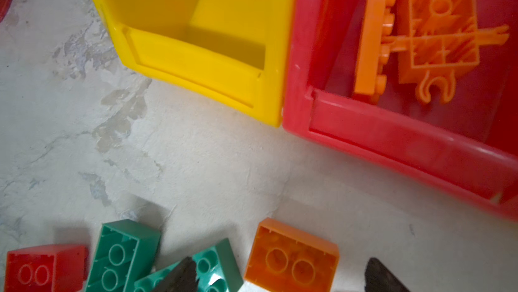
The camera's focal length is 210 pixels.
[request] If x-coordinates increased from the right edge toward the left edge, would the orange brick seen at column 293, row 260 have a higher x-coordinate than the green brick seen at column 127, row 243?
[reply] no
[request] To close the gap between the green brick seen at column 127, row 243 and the orange brick seen at column 293, row 260 by moving only the green brick seen at column 127, row 243, which way should the arm slide it in the image, right or left?
[reply] right
